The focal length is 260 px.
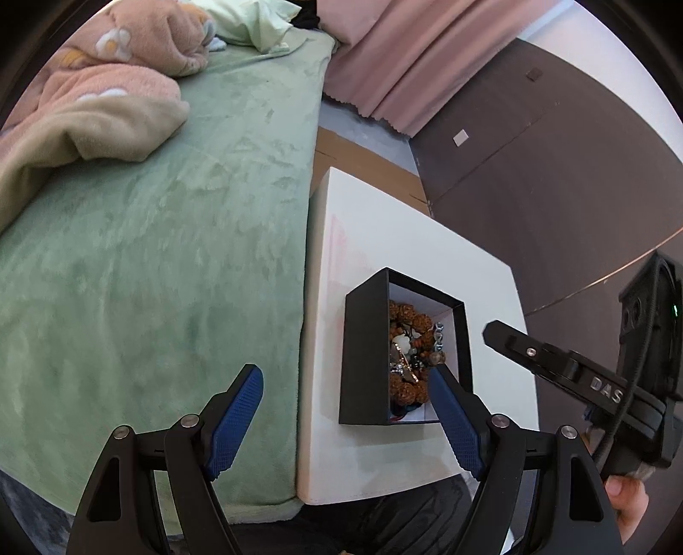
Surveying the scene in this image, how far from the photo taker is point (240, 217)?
218mm

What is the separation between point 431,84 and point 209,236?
63.43 inches

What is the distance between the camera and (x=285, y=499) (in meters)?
0.150

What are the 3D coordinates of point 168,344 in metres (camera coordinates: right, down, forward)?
(-0.122, 0.034, 0.152)

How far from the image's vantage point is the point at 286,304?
216 millimetres

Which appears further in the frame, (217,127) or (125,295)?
(217,127)

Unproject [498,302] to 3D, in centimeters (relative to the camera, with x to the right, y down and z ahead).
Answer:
(27.2, 0.9, 40.5)

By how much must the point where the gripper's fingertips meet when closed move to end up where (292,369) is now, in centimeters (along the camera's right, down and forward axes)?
(-4.0, 2.2, 6.5)

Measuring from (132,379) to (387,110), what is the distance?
5.758 ft

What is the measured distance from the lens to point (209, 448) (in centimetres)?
6.2

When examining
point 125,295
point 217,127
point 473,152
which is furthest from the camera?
point 473,152

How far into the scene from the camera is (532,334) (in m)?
0.693

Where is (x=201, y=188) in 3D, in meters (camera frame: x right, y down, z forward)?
(-0.133, -0.101, 0.204)

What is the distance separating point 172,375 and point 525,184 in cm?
115.9

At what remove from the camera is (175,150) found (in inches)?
7.88

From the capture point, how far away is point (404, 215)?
0.350 metres

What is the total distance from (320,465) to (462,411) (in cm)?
13.7

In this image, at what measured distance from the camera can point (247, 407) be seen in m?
0.093

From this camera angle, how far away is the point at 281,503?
148mm

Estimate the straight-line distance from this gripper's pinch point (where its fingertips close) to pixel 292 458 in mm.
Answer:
102

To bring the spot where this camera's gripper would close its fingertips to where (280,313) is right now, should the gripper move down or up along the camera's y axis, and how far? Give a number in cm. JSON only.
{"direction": "up", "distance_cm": 2.1}

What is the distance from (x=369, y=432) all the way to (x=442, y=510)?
257mm

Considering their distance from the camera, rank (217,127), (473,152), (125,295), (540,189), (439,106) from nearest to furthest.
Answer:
(125,295), (217,127), (540,189), (473,152), (439,106)

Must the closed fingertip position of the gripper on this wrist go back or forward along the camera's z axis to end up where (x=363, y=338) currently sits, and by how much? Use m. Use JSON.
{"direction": "forward", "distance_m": 0.063}

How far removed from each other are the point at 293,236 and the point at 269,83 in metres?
0.348

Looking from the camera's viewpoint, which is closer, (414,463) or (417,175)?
(414,463)

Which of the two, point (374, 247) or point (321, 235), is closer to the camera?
point (321, 235)
